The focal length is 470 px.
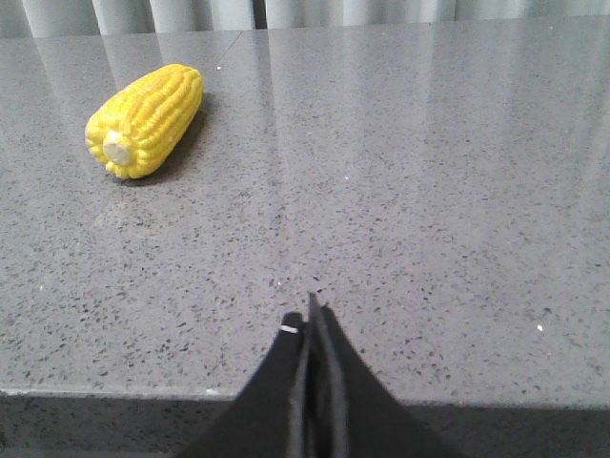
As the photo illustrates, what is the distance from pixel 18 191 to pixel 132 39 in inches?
17.77

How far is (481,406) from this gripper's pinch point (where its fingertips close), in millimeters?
82

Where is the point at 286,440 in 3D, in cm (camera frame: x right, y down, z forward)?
(-0.2, 3.0, 6.5)

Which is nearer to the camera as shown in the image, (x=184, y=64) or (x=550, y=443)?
(x=550, y=443)

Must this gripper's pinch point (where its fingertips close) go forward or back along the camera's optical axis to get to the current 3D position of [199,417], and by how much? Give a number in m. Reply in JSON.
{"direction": "forward", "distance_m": 0.058}

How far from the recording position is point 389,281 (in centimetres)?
21.6

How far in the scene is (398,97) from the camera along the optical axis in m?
0.422

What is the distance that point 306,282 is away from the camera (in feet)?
0.717

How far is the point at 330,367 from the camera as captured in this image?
0.085 meters

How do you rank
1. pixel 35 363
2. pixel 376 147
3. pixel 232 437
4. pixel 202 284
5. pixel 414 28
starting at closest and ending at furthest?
pixel 232 437
pixel 35 363
pixel 202 284
pixel 376 147
pixel 414 28

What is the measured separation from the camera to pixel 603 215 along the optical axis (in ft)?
0.826

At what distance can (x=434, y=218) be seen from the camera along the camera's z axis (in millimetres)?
257

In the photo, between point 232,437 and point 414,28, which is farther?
point 414,28

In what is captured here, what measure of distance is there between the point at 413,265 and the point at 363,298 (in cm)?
3.3

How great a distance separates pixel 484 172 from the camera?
29.8 centimetres

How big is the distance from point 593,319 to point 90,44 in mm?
697

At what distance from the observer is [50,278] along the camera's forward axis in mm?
232

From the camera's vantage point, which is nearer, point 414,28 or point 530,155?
point 530,155

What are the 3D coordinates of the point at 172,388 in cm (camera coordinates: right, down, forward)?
(-4.7, 6.3, 17.4)

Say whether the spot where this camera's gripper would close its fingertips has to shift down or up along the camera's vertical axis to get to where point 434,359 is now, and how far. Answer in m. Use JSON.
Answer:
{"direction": "down", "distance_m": 0.022}

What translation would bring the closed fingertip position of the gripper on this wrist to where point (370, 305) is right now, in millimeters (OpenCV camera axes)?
(27, 6, 87)

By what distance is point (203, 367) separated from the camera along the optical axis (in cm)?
18.1

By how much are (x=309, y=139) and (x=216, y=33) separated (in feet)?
1.360

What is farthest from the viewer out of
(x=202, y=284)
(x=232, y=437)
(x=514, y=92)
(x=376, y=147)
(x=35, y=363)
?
(x=514, y=92)

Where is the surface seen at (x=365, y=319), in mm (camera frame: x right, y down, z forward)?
(27, 43, 198)

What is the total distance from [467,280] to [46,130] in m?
0.358

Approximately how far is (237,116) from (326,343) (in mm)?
335
